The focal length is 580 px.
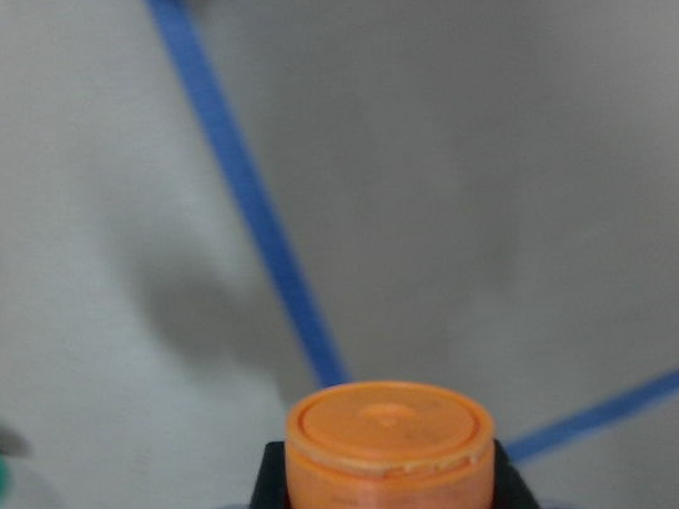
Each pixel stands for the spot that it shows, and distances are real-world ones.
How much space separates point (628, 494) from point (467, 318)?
9.1cm

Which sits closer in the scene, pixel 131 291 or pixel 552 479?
pixel 131 291

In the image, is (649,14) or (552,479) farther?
(552,479)

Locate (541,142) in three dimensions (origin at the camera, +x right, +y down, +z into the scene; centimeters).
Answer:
(6.3, -3.5, 18.1)

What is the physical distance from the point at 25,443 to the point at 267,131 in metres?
0.127

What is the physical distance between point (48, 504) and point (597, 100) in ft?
0.721

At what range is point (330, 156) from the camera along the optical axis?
0.177 m

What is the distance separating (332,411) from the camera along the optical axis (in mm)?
132

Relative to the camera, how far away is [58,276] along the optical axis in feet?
0.580

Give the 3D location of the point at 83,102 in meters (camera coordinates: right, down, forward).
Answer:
(-0.075, -0.044, 0.169)

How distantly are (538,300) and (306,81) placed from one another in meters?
0.102

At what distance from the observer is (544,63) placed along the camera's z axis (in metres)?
0.177

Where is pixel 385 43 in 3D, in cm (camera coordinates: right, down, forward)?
(1.3, -6.2, 17.2)

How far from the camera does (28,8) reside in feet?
0.535

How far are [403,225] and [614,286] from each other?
0.074 meters

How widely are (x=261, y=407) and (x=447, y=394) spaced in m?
0.074

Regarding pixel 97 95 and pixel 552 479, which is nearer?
pixel 97 95

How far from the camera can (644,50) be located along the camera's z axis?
0.179 meters

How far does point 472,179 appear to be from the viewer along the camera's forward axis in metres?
0.181

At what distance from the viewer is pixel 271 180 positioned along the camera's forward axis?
17.7 centimetres

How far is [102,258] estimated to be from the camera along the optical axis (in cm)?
17.7
